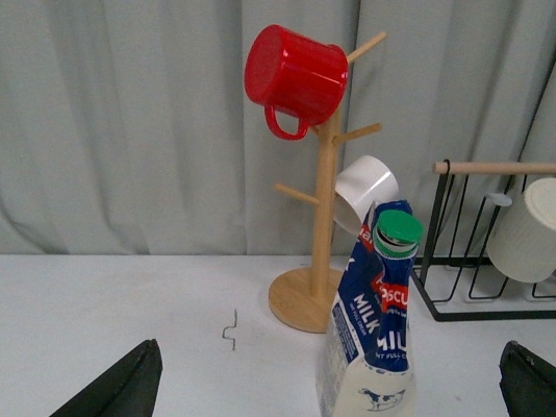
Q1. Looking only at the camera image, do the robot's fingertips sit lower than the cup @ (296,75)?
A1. Yes

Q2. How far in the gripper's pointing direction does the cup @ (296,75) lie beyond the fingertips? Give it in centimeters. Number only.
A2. 29

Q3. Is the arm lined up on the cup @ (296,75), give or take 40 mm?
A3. Yes

